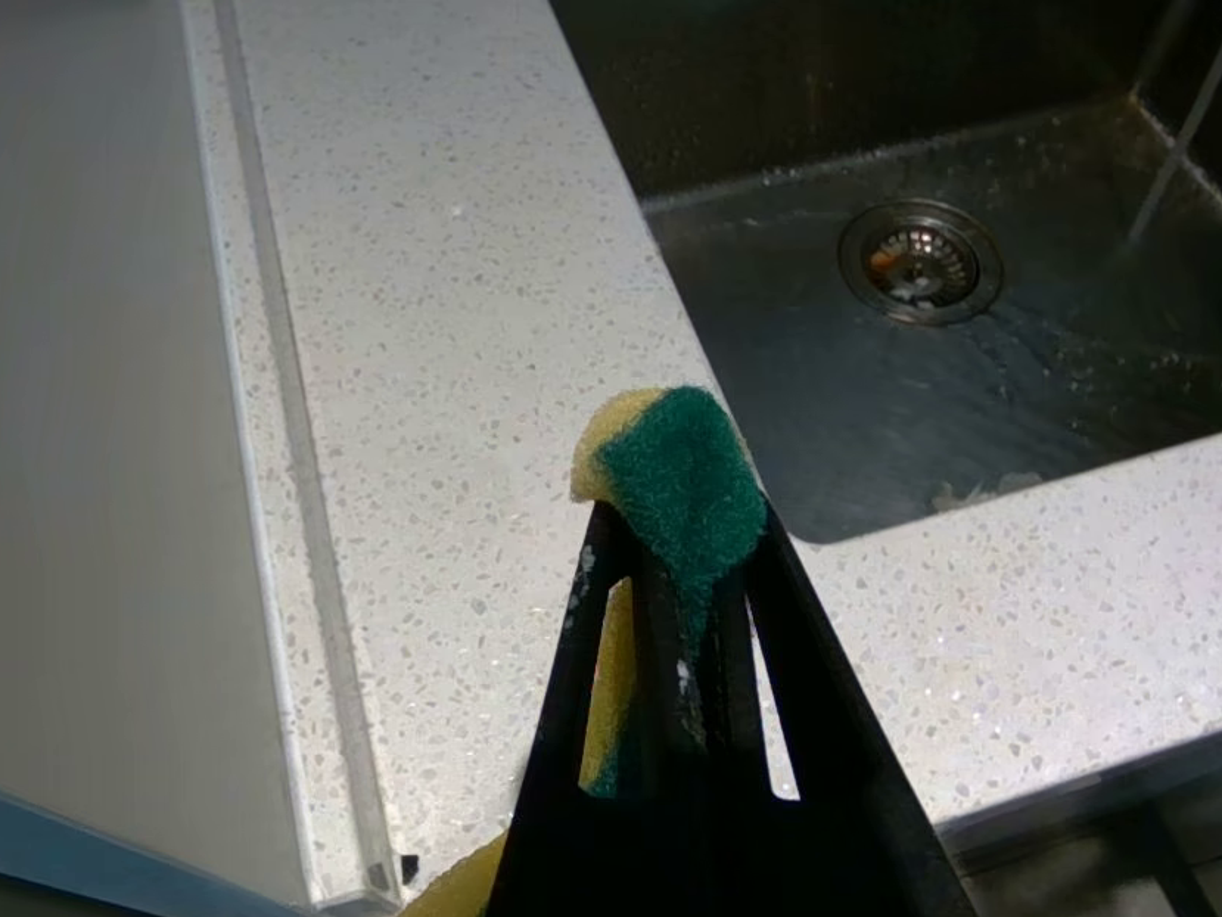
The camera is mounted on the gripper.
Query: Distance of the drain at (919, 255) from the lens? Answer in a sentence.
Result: The drain at (919, 255) sits 71.2 centimeters from the camera.
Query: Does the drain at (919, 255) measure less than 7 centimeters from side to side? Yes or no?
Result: no
